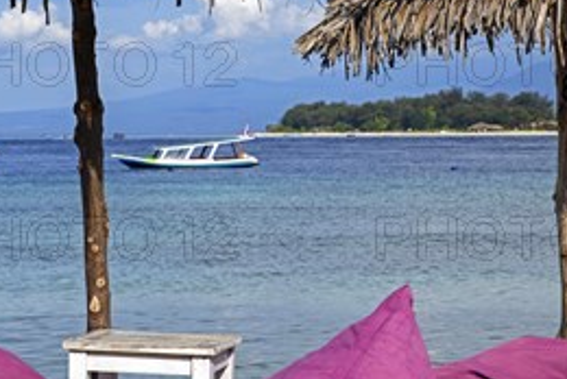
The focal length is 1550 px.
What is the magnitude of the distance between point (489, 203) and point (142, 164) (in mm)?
19120

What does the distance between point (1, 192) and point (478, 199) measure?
1321 centimetres

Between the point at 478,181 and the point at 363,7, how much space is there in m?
35.3

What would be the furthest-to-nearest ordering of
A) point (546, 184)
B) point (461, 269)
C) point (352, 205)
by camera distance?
1. point (546, 184)
2. point (352, 205)
3. point (461, 269)

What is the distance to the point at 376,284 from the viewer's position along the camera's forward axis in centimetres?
1804

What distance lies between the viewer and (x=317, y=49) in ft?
24.6

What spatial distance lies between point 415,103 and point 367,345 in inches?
2601

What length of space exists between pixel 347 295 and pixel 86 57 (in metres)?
11.0

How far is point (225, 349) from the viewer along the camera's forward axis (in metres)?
5.63

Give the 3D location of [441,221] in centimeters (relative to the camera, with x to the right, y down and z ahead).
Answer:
(284, 56, 2840)

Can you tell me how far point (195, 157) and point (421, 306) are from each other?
3676cm

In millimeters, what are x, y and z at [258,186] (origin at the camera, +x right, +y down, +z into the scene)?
(-666, -87, 41154)

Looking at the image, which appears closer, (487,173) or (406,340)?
(406,340)

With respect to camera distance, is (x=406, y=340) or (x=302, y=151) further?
(x=302, y=151)

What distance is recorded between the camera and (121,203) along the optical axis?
3498cm

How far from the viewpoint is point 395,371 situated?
5.47 meters

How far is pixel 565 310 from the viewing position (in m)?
7.66

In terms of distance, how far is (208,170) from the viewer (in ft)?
164

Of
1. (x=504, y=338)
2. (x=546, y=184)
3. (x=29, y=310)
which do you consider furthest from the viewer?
(x=546, y=184)

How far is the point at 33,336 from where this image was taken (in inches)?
537

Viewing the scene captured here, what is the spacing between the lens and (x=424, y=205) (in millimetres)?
32527

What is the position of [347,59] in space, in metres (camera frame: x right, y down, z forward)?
(0.31, -0.63, 7.53)

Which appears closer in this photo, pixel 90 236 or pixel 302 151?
pixel 90 236
